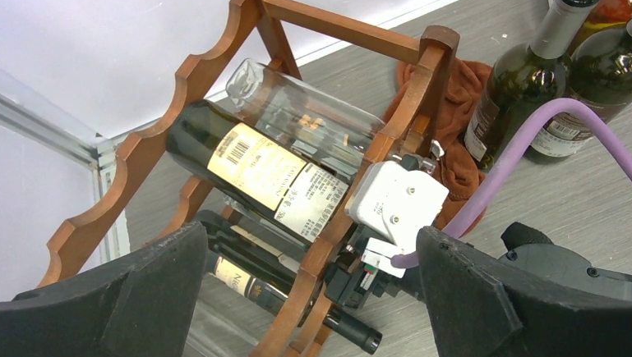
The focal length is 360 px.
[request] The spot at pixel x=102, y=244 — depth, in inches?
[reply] 23.8 in
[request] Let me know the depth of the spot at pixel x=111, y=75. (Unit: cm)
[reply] 57.4 cm
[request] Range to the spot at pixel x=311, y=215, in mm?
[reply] 336 mm
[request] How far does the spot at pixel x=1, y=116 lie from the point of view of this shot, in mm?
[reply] 532 mm
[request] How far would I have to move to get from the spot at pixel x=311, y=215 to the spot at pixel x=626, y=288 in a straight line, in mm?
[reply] 229 mm
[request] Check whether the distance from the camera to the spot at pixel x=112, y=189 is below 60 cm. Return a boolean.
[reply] True
